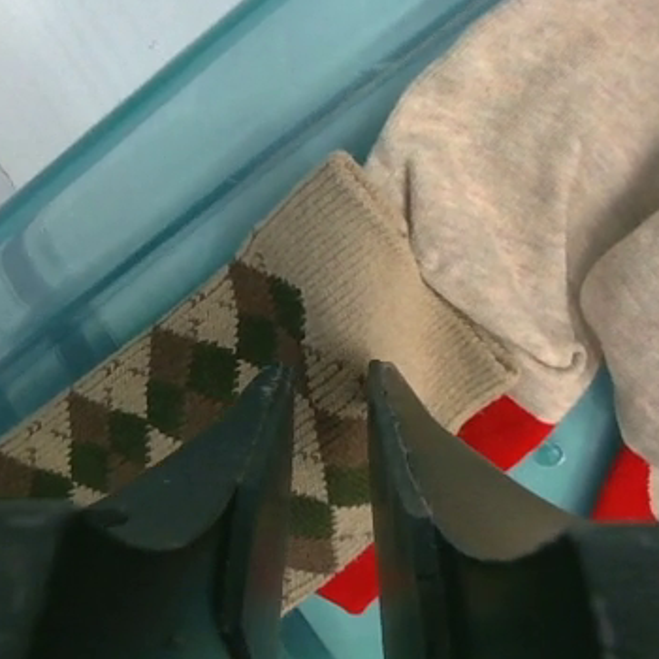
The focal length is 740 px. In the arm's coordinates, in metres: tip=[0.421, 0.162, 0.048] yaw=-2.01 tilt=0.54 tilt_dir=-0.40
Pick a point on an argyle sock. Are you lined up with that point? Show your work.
Argyle sock: at (324, 296)
Where the gripper would land: (330, 357)
Gap right in the image ~ -0.001 m
Gap up in the image ~ 0.014 m
Image right, in the arm's axes = (cos(yaw), sin(yaw)) = (cos(-2.01), sin(-2.01)) = (-0.425, -0.905)
Image up, in the arm's axes = (-sin(yaw), cos(yaw)) = (0.905, -0.425)
Move = gap right * image right + gap up * image up = -0.001 * (-0.425, -0.905) + 0.014 * (0.905, -0.425) = (0.013, -0.005) m
Target = tip + move = (0.421, 0.162) + (0.013, -0.005) = (0.434, 0.157) m
Distance to move = sqrt(0.013**2 + (-0.005)**2) = 0.014 m
Lined up (within 0.02 m)? 0.014 < 0.02, so yes
